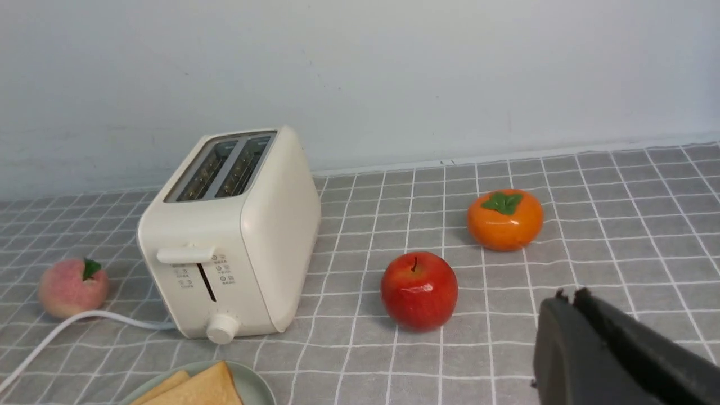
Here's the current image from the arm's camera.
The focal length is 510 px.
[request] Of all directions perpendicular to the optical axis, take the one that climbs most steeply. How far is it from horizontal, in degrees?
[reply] 58
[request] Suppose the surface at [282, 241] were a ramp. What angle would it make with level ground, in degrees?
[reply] 89
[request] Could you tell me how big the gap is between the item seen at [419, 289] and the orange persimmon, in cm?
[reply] 9.8
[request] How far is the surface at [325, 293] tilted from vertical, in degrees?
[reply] 90
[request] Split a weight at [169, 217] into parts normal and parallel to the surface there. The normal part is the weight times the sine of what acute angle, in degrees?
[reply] 80
